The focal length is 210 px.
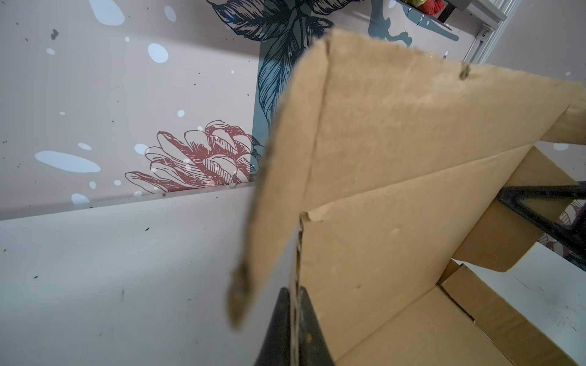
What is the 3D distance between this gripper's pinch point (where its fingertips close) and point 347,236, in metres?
0.04

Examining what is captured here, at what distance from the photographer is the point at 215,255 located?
287 mm

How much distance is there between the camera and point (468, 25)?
1.829ft

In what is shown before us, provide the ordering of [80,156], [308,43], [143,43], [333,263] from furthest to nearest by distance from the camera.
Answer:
[308,43]
[80,156]
[143,43]
[333,263]

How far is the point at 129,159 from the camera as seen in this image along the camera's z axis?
0.34 meters

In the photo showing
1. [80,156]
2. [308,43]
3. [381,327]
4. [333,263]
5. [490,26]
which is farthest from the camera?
[490,26]

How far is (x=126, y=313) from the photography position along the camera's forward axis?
0.698 feet

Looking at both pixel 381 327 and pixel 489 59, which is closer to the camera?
pixel 381 327

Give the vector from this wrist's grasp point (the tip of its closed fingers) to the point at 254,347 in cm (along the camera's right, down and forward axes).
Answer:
(-3.8, 11.4, 12.0)

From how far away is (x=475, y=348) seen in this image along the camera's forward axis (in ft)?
0.85

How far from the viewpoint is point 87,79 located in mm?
269

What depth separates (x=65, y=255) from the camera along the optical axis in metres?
0.24

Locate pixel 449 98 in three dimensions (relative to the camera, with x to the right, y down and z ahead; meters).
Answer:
(0.064, -0.030, 0.083)

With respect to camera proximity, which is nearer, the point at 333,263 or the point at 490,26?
the point at 333,263

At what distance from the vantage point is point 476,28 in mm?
576

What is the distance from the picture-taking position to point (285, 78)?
40.3 cm

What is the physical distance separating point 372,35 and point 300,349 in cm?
54.1

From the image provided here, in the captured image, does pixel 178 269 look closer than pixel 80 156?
Yes

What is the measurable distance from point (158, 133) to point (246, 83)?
169 millimetres

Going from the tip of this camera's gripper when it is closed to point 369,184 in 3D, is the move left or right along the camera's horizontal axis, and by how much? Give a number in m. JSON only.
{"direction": "right", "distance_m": 0.036}

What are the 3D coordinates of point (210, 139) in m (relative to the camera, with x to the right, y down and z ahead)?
(-0.153, -0.069, 0.388)

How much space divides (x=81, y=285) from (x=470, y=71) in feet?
1.19

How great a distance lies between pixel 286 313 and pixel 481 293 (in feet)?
1.12

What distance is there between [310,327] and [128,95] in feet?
1.21

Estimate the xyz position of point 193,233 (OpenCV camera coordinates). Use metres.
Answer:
(-0.147, 0.077, 0.307)

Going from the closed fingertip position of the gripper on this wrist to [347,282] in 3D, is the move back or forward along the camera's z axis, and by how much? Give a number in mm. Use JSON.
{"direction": "forward", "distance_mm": 42}

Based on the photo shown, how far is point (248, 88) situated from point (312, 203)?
35.0 cm
